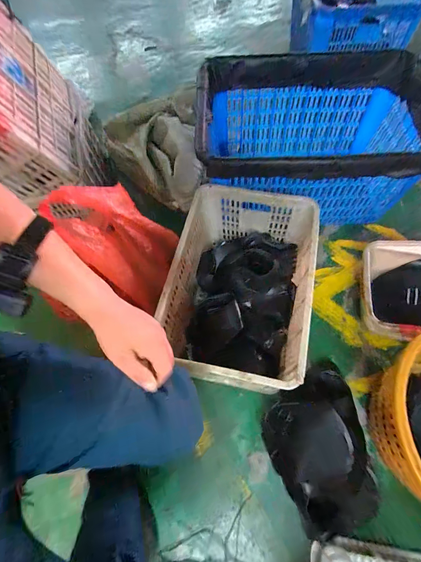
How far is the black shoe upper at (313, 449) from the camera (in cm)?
73.5
